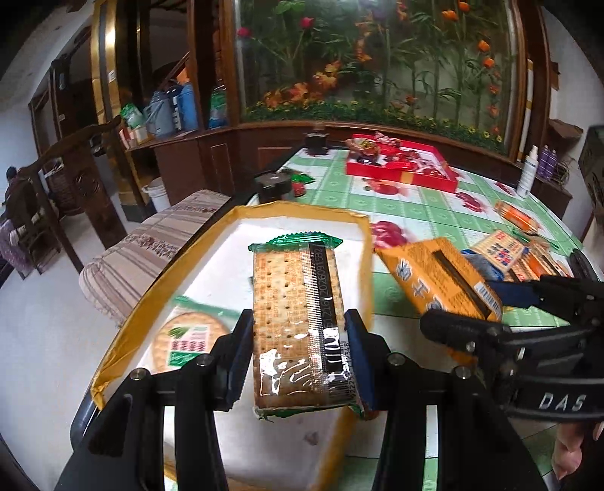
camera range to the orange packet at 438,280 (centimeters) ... 12
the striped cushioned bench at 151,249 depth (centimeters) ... 58
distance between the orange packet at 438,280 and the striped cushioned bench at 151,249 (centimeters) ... 69
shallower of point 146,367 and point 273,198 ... point 146,367
